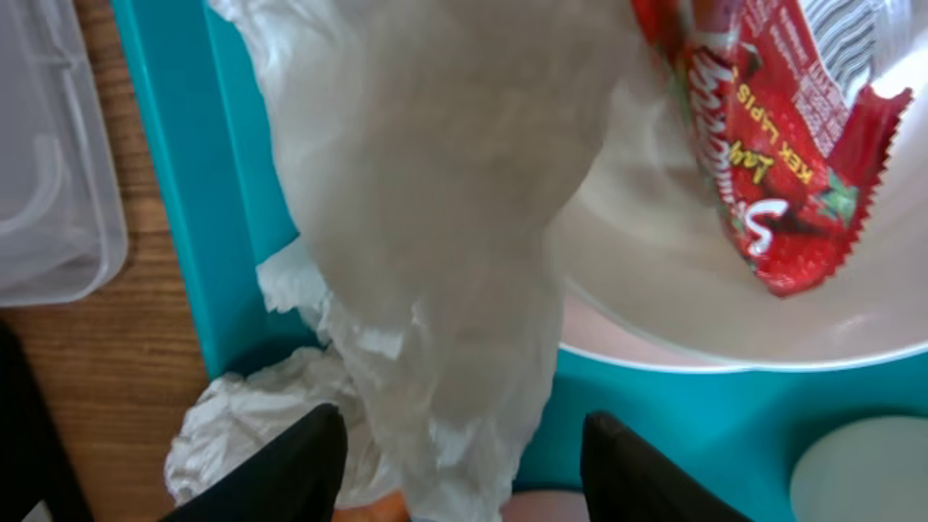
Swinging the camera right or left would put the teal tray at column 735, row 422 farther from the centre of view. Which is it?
Left.
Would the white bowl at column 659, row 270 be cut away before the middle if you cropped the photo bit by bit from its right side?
Yes.
